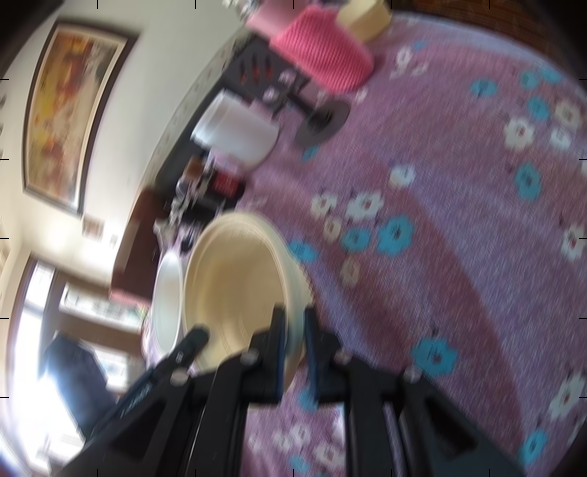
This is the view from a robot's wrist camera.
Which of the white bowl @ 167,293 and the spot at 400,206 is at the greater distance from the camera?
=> white bowl @ 167,293
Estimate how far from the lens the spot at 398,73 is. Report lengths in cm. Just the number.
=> 15.6
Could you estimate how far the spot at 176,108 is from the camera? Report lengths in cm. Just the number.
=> 120.8
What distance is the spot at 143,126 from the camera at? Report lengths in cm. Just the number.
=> 122.6
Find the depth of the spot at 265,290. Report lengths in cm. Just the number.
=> 19.0
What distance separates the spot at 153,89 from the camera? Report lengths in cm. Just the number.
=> 102.8
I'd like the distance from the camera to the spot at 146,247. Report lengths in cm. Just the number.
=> 139.3
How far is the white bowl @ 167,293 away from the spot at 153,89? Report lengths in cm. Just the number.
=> 157.1
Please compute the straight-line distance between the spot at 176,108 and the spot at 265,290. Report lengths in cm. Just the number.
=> 166.5
